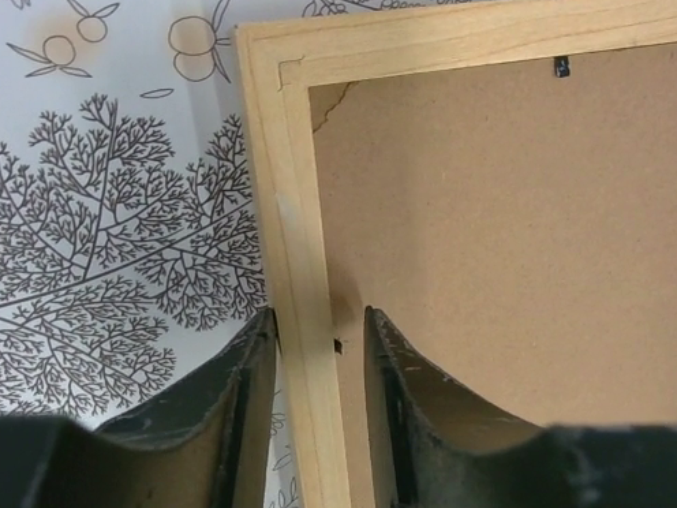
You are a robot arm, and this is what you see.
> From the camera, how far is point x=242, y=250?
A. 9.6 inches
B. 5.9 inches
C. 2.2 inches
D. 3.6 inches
B
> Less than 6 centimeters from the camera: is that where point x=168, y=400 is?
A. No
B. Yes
A
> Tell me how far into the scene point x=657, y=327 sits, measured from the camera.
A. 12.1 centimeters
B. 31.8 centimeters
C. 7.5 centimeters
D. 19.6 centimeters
D
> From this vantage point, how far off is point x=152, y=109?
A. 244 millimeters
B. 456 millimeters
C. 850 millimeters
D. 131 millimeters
D
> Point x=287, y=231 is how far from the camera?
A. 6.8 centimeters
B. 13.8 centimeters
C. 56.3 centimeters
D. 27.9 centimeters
B
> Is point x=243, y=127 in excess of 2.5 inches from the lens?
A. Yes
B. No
A
